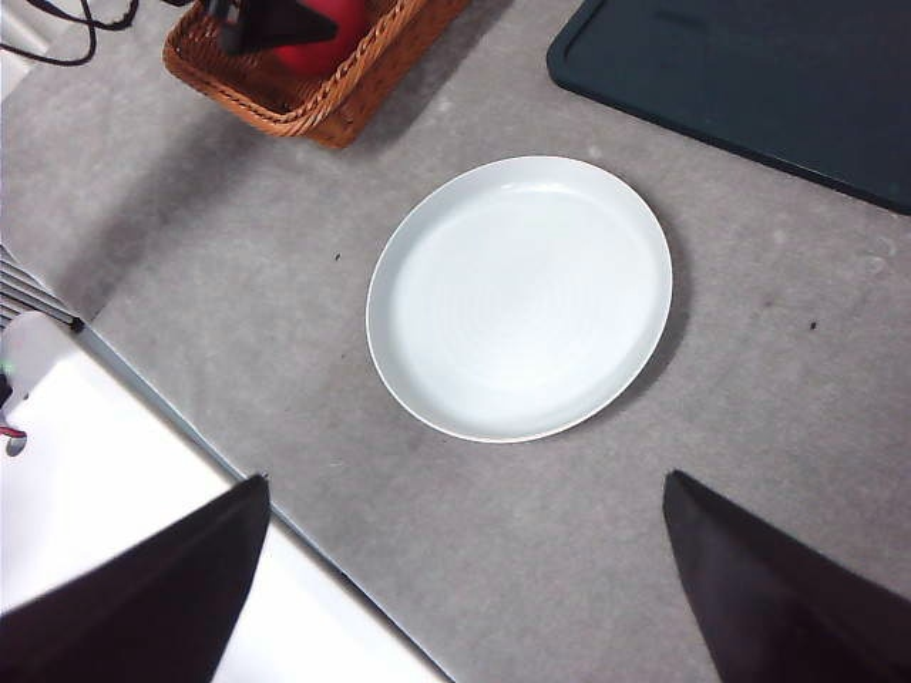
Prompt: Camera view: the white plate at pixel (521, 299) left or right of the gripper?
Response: It's right for the white plate at pixel (521, 299).

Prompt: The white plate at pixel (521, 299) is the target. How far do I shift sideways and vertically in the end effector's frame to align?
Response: Shift 3.3 cm to the right and 4.6 cm down.

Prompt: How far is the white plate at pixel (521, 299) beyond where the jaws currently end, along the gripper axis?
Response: About 26.9 cm.

